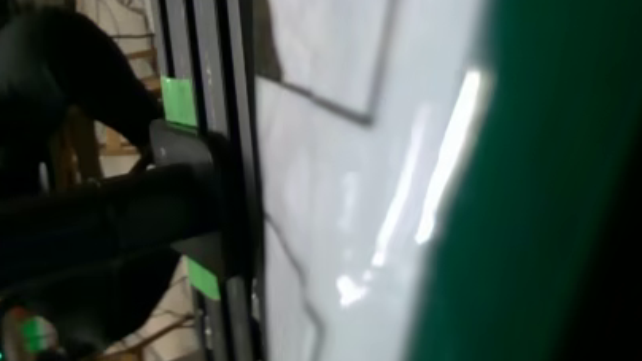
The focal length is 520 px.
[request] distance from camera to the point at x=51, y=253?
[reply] About 5.7 inches.
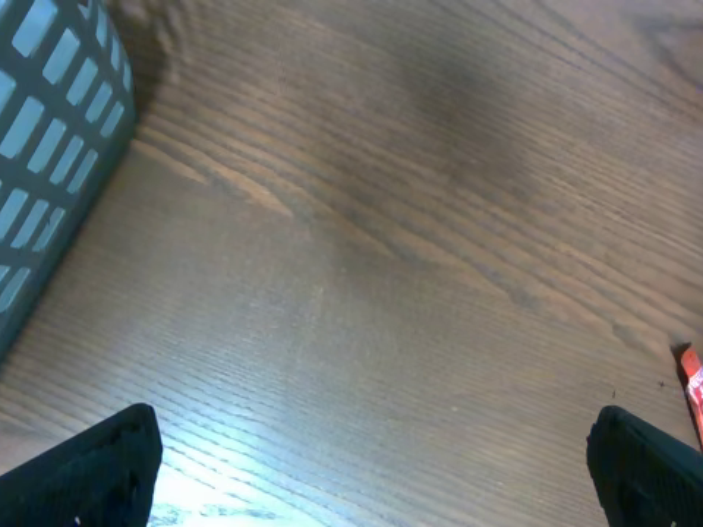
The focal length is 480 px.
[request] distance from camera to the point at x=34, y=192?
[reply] About 9.7 inches.
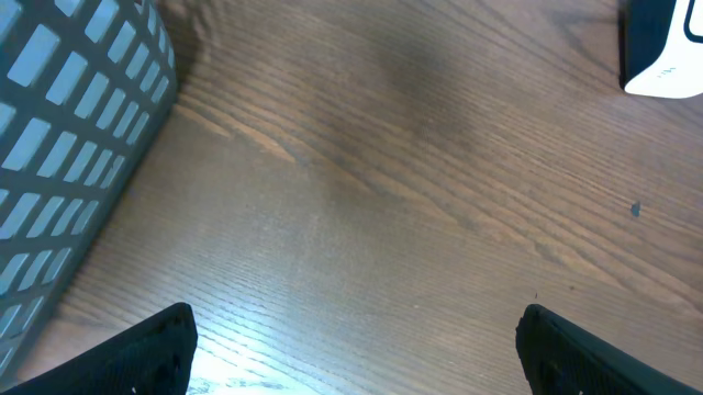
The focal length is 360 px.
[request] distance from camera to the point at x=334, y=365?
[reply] About 12.1 inches.
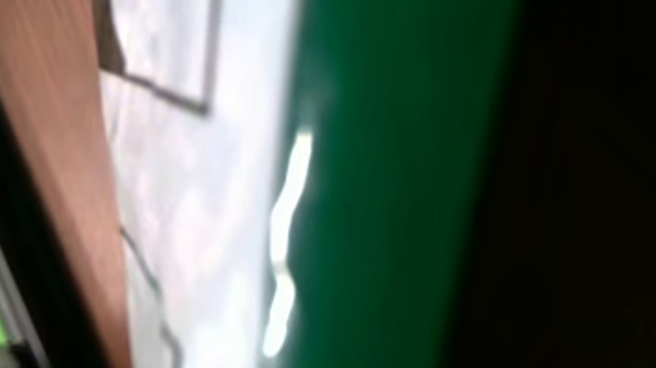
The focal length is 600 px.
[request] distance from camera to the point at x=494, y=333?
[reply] About 4.1 inches.
